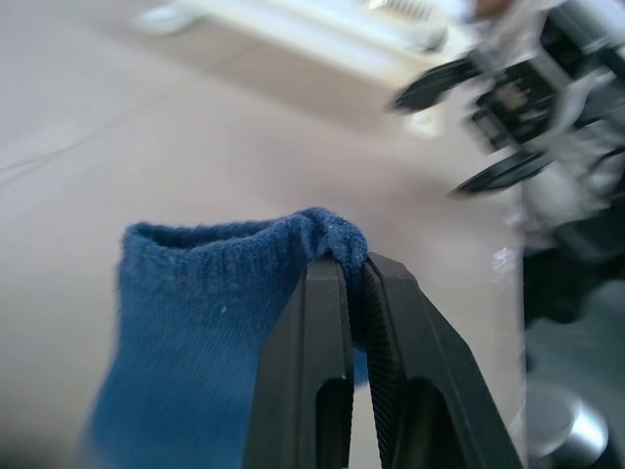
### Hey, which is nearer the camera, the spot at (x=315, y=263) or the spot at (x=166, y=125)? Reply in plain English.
The spot at (x=315, y=263), by the look of it.

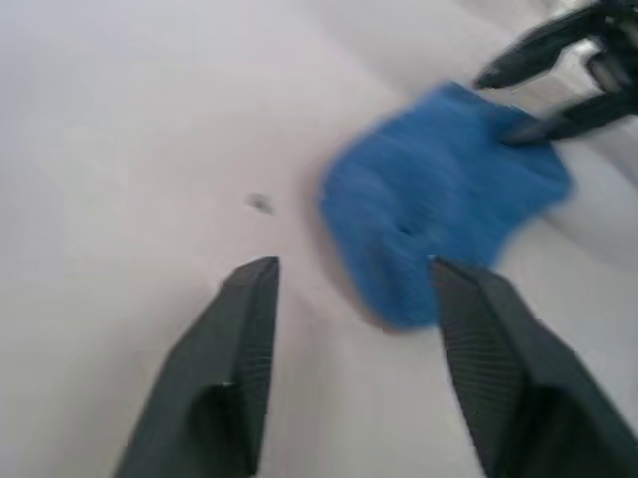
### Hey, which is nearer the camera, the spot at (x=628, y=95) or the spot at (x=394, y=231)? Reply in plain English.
The spot at (x=394, y=231), by the look of it.

